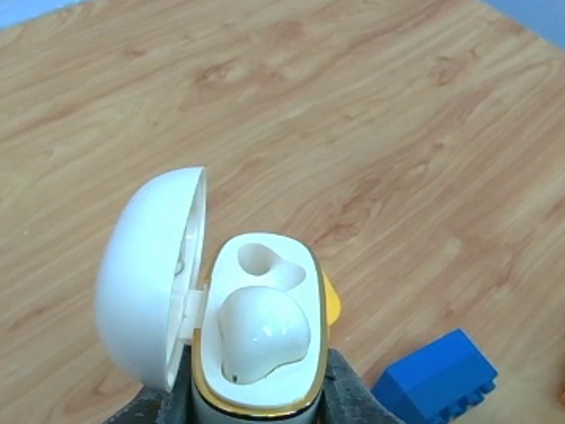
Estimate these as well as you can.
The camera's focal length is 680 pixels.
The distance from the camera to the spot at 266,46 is 26 inches.
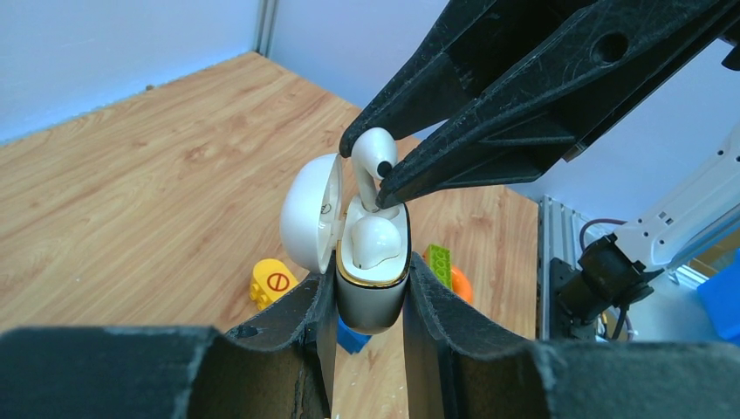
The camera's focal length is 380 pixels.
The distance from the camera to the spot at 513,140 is 5 inches.
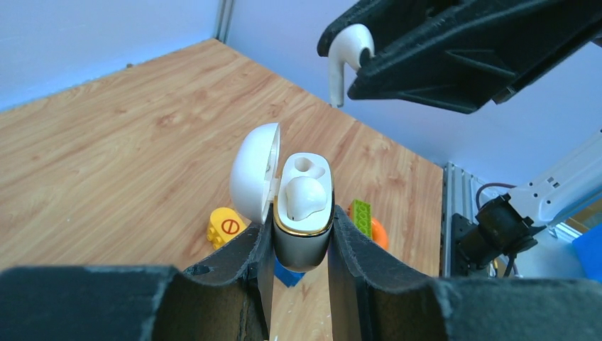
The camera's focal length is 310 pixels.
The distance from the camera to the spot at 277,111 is 27 inches.
